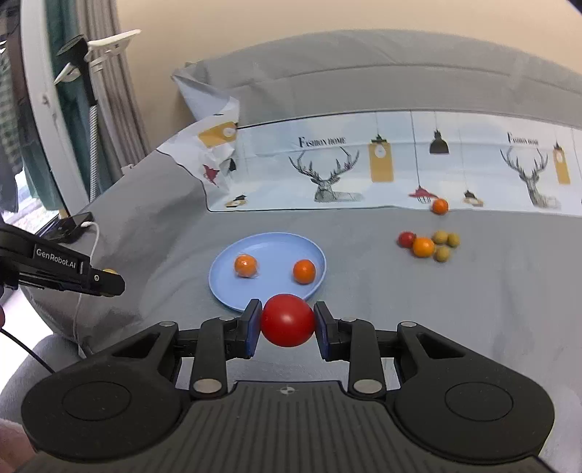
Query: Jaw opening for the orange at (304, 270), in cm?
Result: about 3.6 centimeters
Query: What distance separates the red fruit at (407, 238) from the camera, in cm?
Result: about 46.6 centimeters
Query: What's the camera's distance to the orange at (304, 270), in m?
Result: about 0.423 meters
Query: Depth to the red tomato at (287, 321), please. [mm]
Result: about 122 millimeters
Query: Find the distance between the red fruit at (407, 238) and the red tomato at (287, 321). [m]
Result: about 0.409 meters
